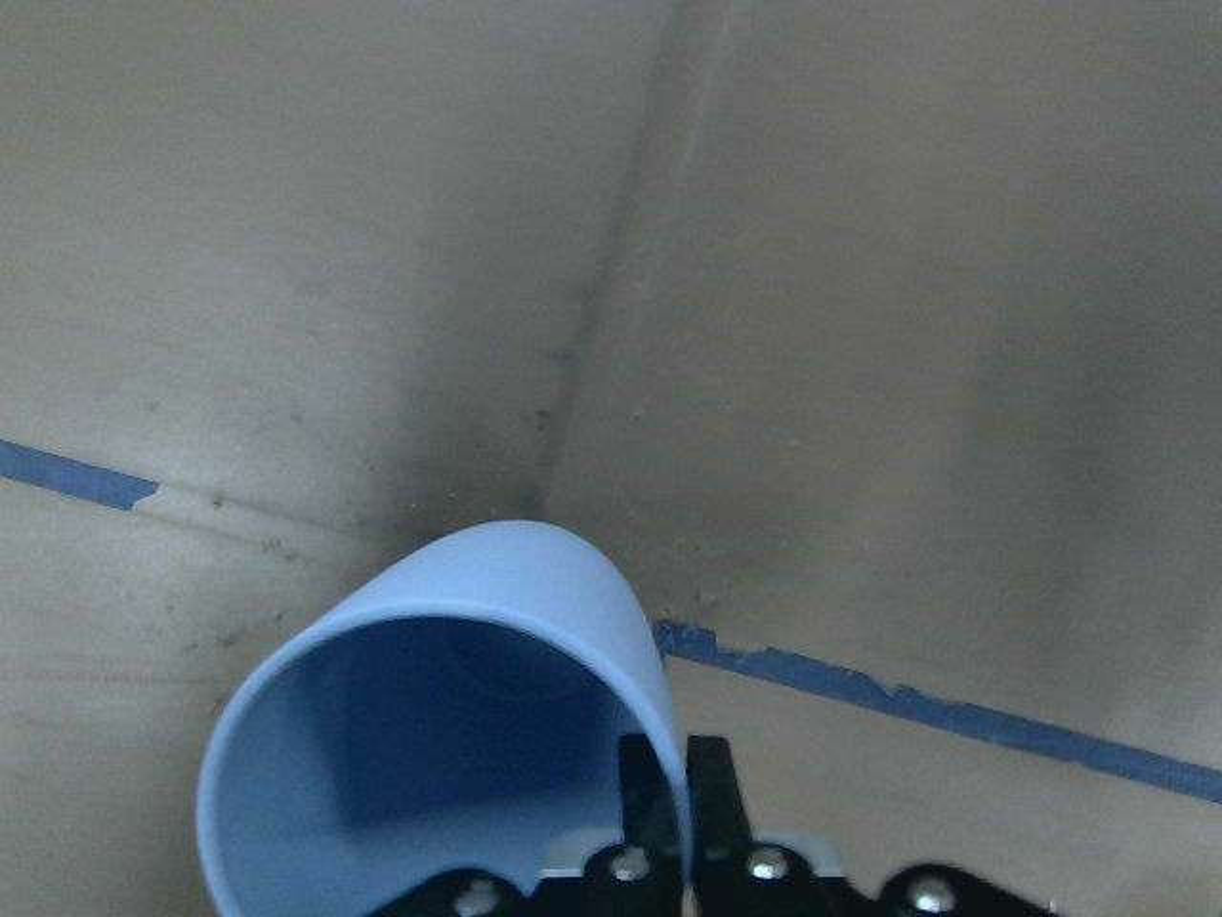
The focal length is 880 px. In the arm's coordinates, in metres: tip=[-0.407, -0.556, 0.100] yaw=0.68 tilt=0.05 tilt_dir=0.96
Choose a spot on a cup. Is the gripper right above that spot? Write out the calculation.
Cup: pixel (434, 730)
Where the gripper would land: (641, 626)
Error right in the image ≈ -0.056 m
Error up in the image ≈ -0.015 m
Image right, in the arm's axes = (cos(yaw), sin(yaw)) = (cos(0.68), sin(0.68)) = (0.778, 0.629)
Image up, in the arm's axes = (-sin(yaw), cos(yaw)) = (-0.629, 0.778)
Move = error right * image right + error up * image up = -0.056 * (0.778, 0.629) + (-0.015) * (-0.629, 0.778) = (-0.034, -0.047) m
New position = tip + move = (-0.407, -0.556) + (-0.034, -0.047) = (-0.441, -0.603) m
Length of the move = sqrt((-0.034)^2 + (-0.047)^2) = 0.058 m
Lined up (within 0.02 m)? 0.058 >= 0.02, so no
